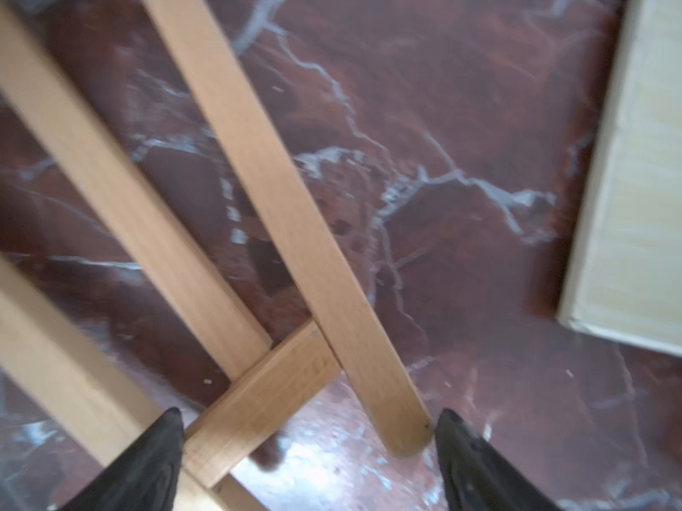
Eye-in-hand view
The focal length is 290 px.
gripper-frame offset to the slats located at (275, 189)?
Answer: left: 13 mm, up: 61 mm, forward: 43 mm
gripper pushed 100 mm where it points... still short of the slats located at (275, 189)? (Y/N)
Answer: N
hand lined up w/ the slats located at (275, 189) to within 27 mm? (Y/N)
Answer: N
